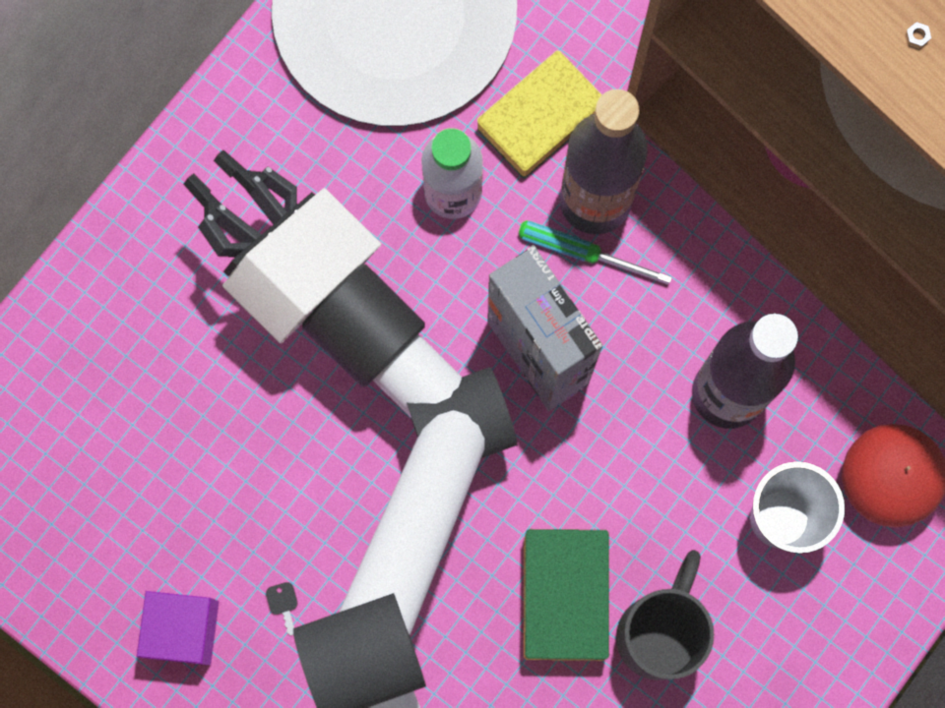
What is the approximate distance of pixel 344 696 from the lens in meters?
1.15

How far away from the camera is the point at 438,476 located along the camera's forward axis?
1.29m

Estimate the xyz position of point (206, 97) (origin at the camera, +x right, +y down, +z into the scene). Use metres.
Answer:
(-0.223, -0.215, 1.506)

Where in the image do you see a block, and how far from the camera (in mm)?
(177, 627), 1373 mm

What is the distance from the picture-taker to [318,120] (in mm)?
1502

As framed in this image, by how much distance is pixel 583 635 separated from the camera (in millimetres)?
1381

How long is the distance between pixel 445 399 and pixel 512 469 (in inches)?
4.68

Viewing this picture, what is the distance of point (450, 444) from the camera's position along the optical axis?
4.331 ft

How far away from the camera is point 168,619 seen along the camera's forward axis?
1.37 meters

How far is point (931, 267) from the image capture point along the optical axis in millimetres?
1275

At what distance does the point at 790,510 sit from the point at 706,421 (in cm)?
9.8

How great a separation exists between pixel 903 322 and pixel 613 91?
355mm

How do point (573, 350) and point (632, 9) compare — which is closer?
point (573, 350)

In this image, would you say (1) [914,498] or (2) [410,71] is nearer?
(1) [914,498]

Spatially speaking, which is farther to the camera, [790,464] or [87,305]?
[87,305]

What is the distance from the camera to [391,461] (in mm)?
1448

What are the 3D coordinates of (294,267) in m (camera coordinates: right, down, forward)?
(-0.132, -0.064, 1.340)

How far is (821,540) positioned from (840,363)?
175 mm

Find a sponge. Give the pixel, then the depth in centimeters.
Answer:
(566, 594), 138.7 centimeters
